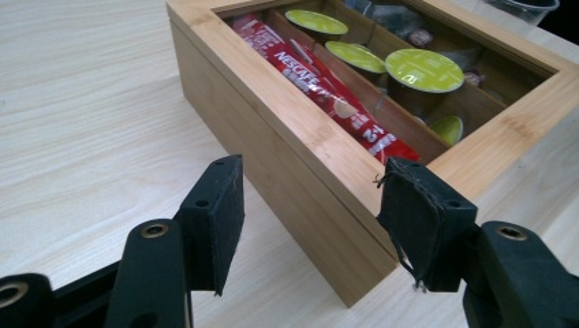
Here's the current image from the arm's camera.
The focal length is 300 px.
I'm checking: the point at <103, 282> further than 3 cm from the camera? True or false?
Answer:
true
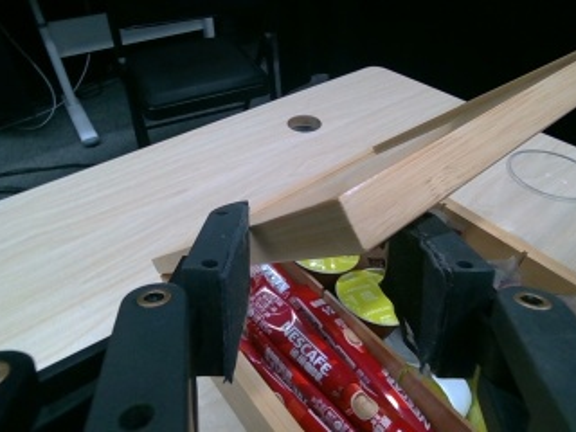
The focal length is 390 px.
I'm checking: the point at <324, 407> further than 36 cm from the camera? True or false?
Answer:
false
